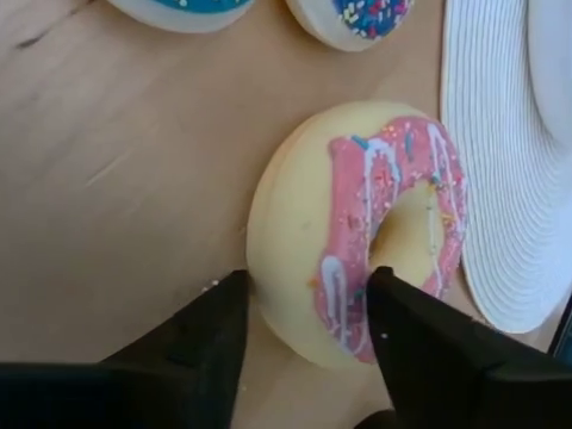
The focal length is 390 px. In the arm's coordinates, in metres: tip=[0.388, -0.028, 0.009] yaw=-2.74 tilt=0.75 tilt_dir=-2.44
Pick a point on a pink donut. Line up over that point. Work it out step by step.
Pink donut: at (364, 225)
Where the gripper would land: (295, 286)
Error right in the image ≈ 0.003 m
Error up in the image ≈ 0.019 m
Image right, in the arm's axes = (cos(yaw), sin(yaw)) = (cos(-2.74), sin(-2.74)) = (-0.920, -0.391)
Image up, in the arm's axes = (-sin(yaw), cos(yaw)) = (0.391, -0.920)
Move = error right * image right + error up * image up = 0.003 * (-0.920, -0.391) + 0.019 * (0.391, -0.920) = (0.005, -0.019) m
Goal = tip + move = (0.388, -0.028) + (0.005, -0.019) = (0.393, -0.047) m
Length of the move = sqrt(0.005^2 + (-0.019)^2) = 0.01965 m
Already lined up (within 0.02 m)? 0.01965 < 0.02, so yes
